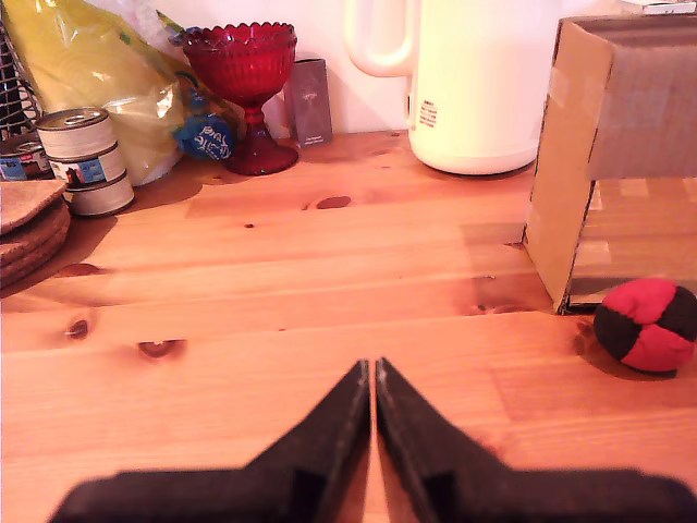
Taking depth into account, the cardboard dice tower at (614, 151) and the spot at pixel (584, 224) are 0.05 metres apart.
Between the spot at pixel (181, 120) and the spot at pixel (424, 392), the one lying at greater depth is the spot at pixel (181, 120).
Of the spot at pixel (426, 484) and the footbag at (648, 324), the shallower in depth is the spot at pixel (426, 484).
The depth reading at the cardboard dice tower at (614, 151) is 0.27 metres.
